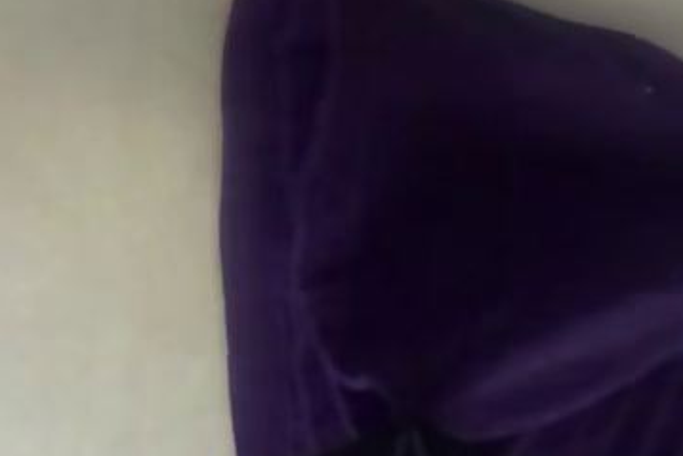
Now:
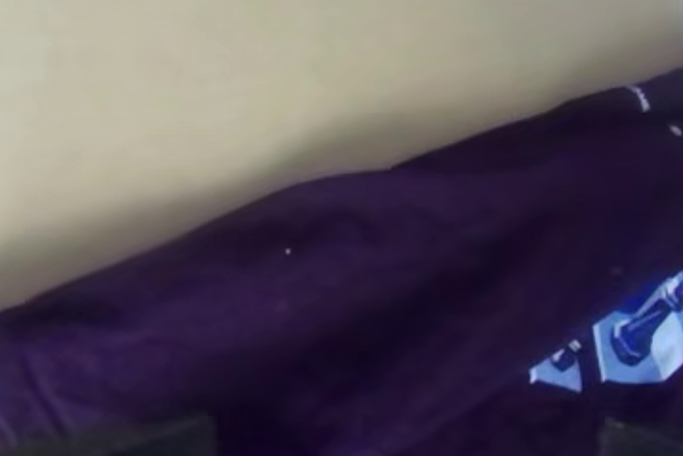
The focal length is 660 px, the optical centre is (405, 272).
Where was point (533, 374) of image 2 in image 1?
out of view
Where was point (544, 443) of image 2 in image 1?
[680, 405]
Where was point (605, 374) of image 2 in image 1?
out of view
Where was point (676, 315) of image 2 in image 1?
out of view
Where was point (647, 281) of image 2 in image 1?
out of view
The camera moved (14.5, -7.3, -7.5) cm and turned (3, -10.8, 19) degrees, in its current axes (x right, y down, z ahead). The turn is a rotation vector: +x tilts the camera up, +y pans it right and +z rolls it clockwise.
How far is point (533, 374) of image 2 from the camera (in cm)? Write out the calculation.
In image 1: out of view, so can't triangulate
Depth by eye: about 37.0 cm
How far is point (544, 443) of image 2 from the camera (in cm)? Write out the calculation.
In image 1: (680, 405)
Lens distortion: too large to triangulate
Depth by eye: about 36.8 cm
